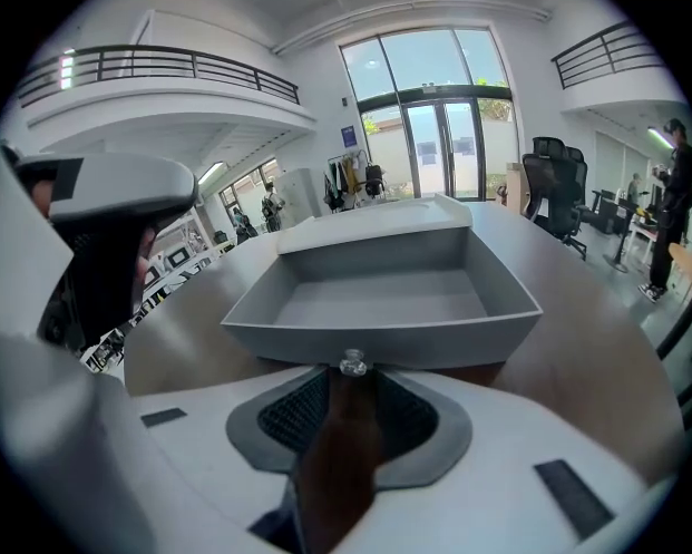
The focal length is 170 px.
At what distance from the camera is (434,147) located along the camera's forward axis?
3030mm

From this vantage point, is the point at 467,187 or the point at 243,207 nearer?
the point at 467,187

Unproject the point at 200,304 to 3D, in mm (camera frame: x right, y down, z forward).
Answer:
(-387, 73, 361)

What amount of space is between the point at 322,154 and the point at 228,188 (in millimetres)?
3985

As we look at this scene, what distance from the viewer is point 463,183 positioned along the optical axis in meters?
3.233

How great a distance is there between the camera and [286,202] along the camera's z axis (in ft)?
13.455

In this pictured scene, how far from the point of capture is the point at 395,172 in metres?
3.642

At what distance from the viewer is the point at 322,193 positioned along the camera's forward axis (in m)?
4.127

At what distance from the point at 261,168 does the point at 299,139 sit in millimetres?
1682

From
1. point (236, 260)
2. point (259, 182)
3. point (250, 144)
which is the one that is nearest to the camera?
point (236, 260)

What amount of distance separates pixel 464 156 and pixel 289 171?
440.1cm

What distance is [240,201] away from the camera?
5210mm

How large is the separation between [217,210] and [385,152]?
20.440 feet

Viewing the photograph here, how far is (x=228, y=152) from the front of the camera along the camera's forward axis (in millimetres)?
3033

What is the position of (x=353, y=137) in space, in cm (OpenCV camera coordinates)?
(16.8, -315.0, 316.5)

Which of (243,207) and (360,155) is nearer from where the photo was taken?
(360,155)

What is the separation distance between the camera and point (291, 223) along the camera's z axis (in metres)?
4.428

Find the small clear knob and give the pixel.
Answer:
[351,362]
